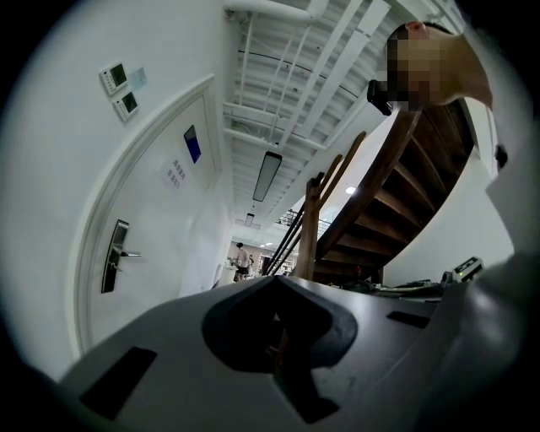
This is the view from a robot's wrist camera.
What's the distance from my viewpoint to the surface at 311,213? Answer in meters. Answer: 1.49
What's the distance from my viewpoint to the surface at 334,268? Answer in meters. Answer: 1.55
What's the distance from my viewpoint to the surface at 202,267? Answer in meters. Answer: 1.79
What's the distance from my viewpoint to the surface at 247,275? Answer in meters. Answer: 4.03
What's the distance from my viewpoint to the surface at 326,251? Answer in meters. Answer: 1.22
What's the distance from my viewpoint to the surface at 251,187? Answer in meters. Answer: 2.62
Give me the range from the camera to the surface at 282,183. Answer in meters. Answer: 2.30
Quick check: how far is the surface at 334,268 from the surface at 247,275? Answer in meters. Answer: 3.28
